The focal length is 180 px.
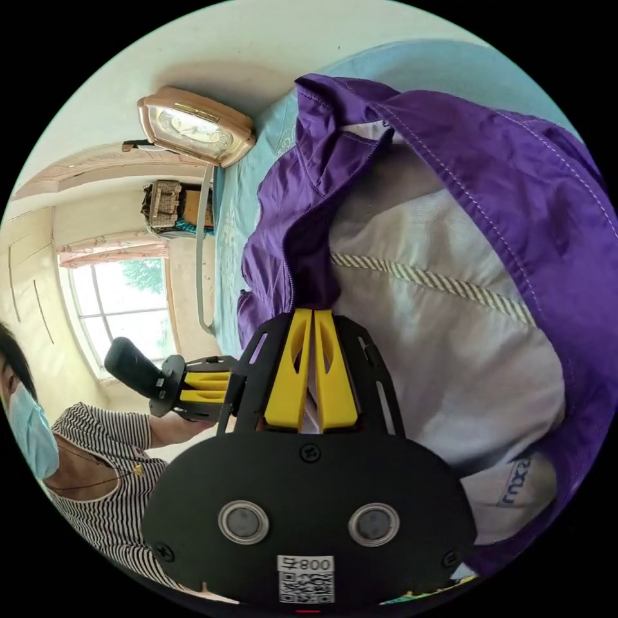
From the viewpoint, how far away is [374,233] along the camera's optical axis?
0.368 feet

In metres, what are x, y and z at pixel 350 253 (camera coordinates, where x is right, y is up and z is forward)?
(0.028, 0.046, 0.129)

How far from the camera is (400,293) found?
103 mm

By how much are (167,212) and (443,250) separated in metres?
1.808

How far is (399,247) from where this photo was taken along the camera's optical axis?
0.320ft

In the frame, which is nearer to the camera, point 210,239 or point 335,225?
point 335,225

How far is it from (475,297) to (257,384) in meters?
0.116

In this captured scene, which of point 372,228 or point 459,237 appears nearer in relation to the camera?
point 459,237

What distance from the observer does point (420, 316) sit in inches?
3.75

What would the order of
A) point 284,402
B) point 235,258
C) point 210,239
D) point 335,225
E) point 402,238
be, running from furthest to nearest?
point 210,239 > point 235,258 > point 335,225 > point 402,238 > point 284,402

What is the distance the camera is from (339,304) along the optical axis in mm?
145

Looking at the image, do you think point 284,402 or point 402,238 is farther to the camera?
point 402,238

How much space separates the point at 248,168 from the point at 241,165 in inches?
3.16

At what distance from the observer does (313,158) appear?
0.449ft

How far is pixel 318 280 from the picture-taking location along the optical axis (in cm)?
13.5

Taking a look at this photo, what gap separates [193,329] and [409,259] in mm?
2880

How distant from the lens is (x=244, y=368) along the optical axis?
3.05 inches

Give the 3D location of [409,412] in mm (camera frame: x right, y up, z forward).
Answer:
(69, -70, 108)

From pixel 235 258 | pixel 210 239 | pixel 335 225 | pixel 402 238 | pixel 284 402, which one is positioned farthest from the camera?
pixel 210 239

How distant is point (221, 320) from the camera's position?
64.5 cm

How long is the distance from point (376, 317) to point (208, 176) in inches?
28.62

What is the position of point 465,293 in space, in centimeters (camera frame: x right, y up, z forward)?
(8.2, 1.2, 7.6)

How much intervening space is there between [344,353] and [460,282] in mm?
74
